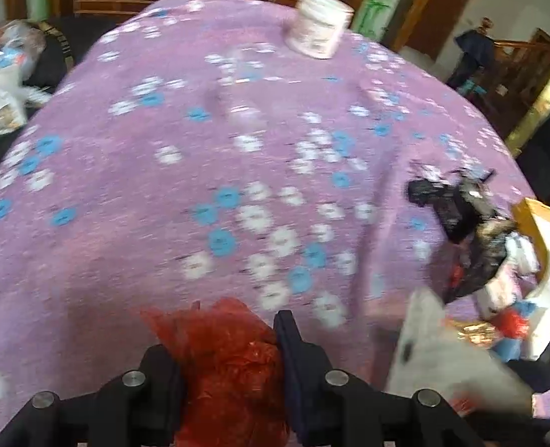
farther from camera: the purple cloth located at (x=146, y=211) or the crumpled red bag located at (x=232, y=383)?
The purple cloth
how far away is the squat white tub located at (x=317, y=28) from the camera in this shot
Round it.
Roughly 44 centimetres
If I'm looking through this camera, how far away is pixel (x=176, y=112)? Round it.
Roughly 28 centimetres
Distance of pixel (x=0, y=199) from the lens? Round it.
Roughly 17 centimetres
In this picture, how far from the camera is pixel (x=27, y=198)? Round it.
Roughly 18 centimetres
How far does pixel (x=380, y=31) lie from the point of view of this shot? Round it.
Roughly 120 centimetres
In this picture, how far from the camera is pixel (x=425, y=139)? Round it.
Roughly 44 centimetres
